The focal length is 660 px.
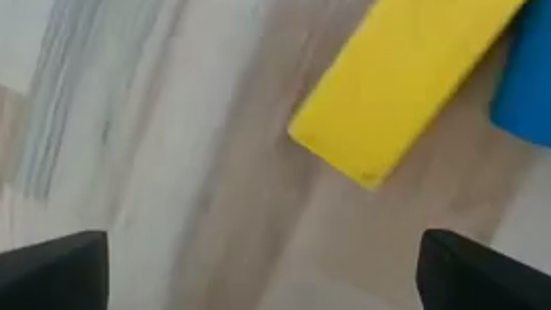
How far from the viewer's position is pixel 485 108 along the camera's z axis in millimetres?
163

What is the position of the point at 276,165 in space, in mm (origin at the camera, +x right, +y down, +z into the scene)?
(0, 3, 179)

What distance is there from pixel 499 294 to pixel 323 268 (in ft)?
0.328

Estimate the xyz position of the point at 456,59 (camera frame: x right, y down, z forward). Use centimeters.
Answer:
(3.9, -2.1, 14.7)

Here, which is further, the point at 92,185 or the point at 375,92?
the point at 92,185

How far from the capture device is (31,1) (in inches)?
7.28

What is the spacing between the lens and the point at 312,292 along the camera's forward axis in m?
0.185

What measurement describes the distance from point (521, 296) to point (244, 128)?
0.107m

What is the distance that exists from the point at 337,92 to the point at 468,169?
0.129 feet

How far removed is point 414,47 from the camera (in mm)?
149

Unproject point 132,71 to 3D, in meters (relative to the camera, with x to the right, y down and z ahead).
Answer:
(-0.041, -0.023, 0.182)

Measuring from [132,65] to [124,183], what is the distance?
0.115 ft

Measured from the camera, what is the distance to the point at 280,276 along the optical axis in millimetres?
186

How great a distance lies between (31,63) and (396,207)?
11.3cm

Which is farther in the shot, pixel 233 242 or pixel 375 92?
pixel 233 242

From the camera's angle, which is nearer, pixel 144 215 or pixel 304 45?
pixel 304 45

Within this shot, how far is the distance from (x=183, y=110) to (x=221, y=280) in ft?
0.166

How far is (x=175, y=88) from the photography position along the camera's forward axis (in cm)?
18.1

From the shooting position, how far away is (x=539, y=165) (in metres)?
0.163

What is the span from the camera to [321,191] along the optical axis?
0.582 ft

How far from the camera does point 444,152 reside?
168mm
